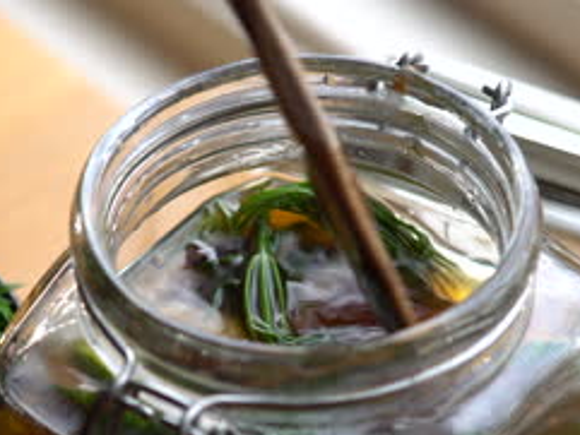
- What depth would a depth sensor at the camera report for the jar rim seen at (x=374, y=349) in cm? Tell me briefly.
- 54.0 centimeters.
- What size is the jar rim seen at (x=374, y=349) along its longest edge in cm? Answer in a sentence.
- It's about 10.3 centimeters long.
